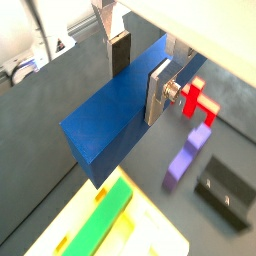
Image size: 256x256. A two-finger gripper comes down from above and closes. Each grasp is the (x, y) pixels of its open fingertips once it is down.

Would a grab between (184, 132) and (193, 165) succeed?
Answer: Yes

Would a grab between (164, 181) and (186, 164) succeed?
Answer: No

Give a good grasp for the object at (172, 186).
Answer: [[179, 143], [197, 162]]

